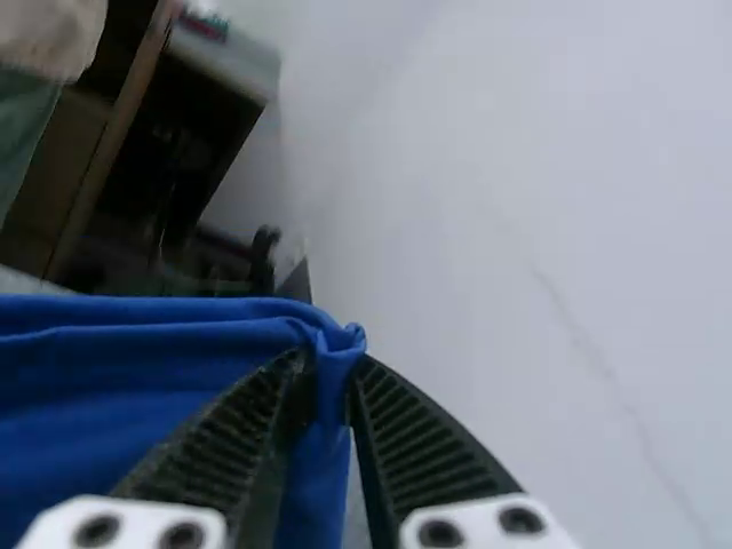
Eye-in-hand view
What distance is the surface at (638, 156) from the camera at? -> 44.3 centimetres.
From where the camera is, is the surface at (539, 471) the more distant one compared to the surface at (531, 256)? (Y/N) -> N
Between the surface at (660, 42) and the surface at (531, 256), what's the distance? -> It comes to 21.6 centimetres.
Guess how far the surface at (412, 235) is from the lens. -> Roughly 70.3 centimetres.
Report the depth value at the surface at (463, 470). -> That's 8.6 centimetres.
Which is farther away in this picture, the surface at (292, 383) or the surface at (660, 42)? -> The surface at (660, 42) is the farther one.
